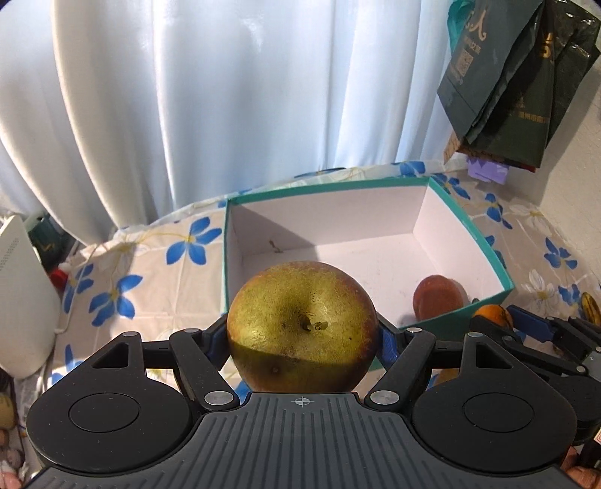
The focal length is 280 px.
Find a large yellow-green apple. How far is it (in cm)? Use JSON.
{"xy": [303, 325], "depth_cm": 10.3}
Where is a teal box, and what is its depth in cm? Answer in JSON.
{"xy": [391, 233], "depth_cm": 43.2}
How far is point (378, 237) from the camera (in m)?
0.431
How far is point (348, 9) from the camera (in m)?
0.348
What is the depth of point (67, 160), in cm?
34.2
